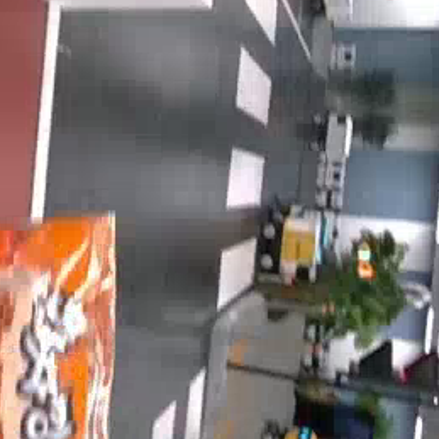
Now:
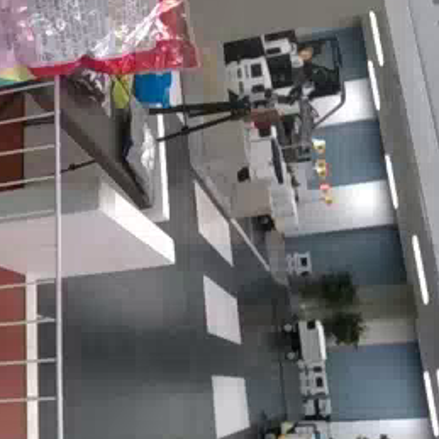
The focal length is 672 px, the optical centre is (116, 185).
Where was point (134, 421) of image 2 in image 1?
[147, 176]
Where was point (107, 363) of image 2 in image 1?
[127, 115]
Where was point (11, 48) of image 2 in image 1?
out of view
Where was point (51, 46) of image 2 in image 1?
out of view
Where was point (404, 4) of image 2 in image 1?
out of view
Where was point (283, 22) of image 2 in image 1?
out of view
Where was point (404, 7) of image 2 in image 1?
out of view
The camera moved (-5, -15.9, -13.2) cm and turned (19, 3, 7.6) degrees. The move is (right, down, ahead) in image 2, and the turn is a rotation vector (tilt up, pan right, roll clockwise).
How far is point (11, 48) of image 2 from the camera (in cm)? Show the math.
In image 1: out of view, so can't triangulate
Depth by eye ≈ 47.5 cm
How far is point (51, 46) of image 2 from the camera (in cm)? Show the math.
In image 1: out of view, so can't triangulate
Depth by eye ≈ 48.2 cm
